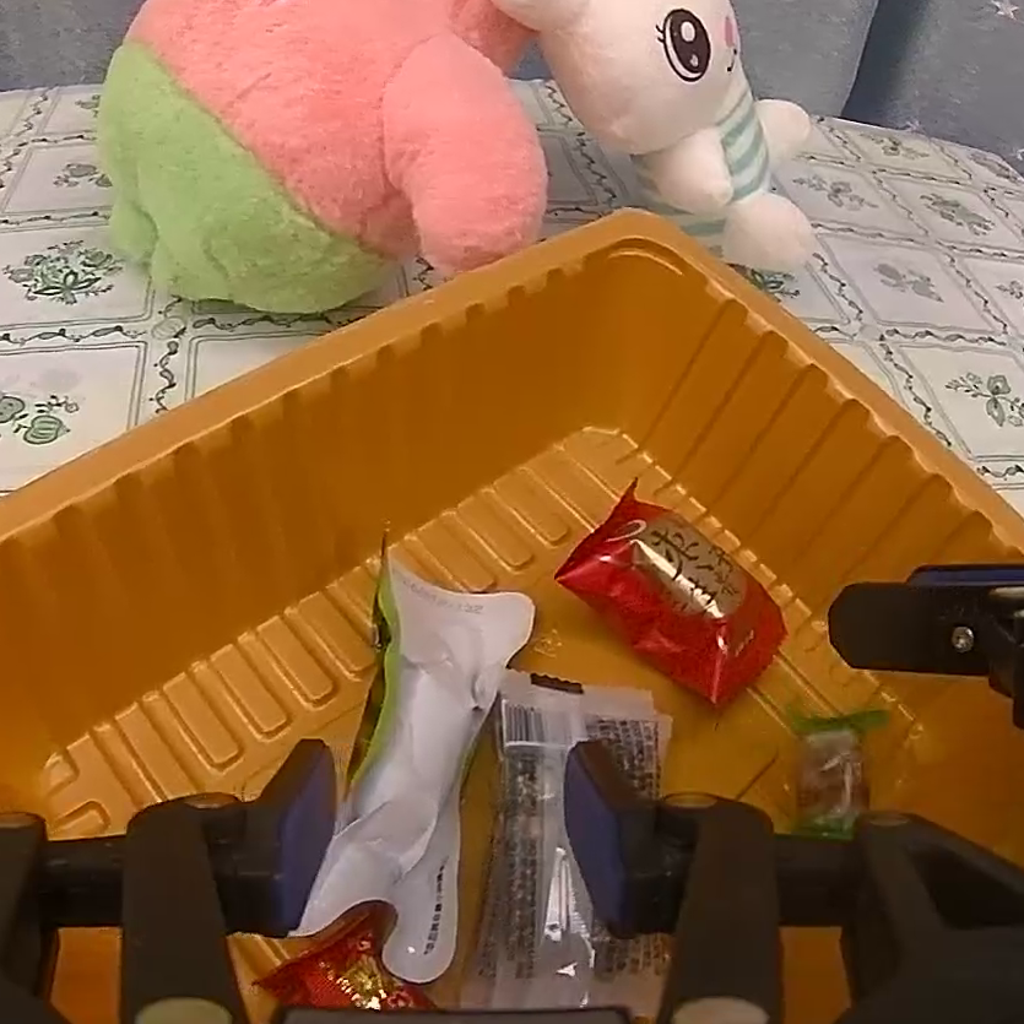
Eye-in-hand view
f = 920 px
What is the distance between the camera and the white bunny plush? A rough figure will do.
29 centimetres
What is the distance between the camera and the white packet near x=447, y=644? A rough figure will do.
23 centimetres
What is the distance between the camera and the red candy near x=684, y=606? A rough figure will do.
24 centimetres
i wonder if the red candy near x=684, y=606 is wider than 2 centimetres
yes
